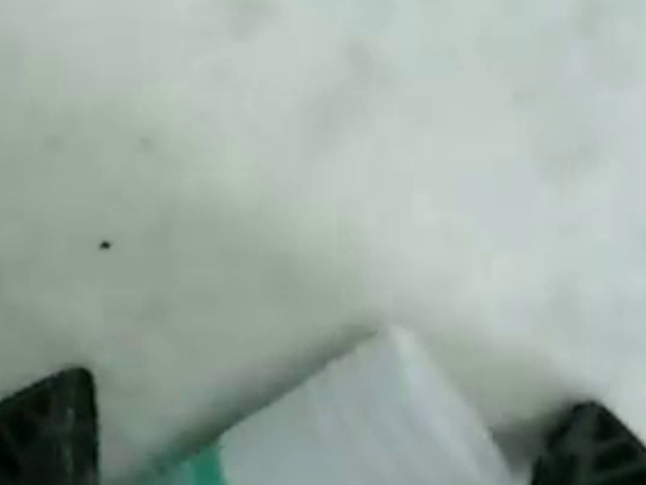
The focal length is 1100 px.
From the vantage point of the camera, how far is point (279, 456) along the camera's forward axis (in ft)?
0.39

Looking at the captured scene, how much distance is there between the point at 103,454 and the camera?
0.446ft

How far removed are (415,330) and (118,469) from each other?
0.136ft

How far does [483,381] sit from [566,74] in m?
0.04

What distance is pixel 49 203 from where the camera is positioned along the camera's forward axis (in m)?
0.12

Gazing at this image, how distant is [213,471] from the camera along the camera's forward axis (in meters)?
0.12

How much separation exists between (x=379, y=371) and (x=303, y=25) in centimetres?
3.7

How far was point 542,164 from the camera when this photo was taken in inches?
4.75

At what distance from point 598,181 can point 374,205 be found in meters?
0.02

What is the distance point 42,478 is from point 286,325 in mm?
35

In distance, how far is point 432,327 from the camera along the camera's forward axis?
0.426ft

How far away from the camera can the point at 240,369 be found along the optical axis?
131 millimetres

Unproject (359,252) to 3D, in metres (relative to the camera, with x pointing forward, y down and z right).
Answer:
(0.126, 0.001, 0.004)

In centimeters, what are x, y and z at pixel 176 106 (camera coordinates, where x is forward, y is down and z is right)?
(11.9, -1.5, -1.6)

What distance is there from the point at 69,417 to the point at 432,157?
48 mm

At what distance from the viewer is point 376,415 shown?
0.12 metres

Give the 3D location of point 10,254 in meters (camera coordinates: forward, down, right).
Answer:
(0.125, 0.001, -0.036)

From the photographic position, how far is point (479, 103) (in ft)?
0.39
